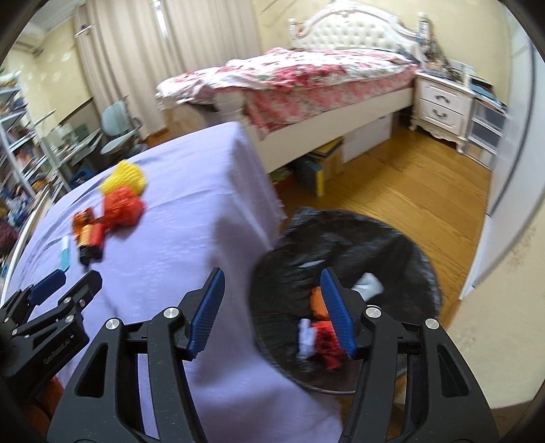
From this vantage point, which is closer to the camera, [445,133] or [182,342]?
[182,342]

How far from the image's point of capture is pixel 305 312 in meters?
0.31

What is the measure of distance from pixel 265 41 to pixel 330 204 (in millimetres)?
3119

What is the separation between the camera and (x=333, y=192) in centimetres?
106.3

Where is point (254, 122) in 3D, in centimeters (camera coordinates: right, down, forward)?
(-6.2, -32.0, 63.8)

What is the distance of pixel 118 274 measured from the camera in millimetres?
170

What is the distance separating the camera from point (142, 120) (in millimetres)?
2170

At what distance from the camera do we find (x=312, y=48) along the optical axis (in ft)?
6.57

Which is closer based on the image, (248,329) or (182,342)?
(182,342)

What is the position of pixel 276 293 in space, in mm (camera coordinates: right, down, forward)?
(4, 110, 302)

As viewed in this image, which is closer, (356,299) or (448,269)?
(356,299)

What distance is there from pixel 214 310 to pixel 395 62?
1695 millimetres

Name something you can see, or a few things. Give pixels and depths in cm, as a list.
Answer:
- black-lined trash bin (392, 245): 29.6 cm

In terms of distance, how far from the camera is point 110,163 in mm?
2034

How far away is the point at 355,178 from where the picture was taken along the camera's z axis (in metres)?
1.12

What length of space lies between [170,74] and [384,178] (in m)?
2.77

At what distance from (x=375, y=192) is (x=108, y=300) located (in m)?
1.15

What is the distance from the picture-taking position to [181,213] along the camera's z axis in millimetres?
213
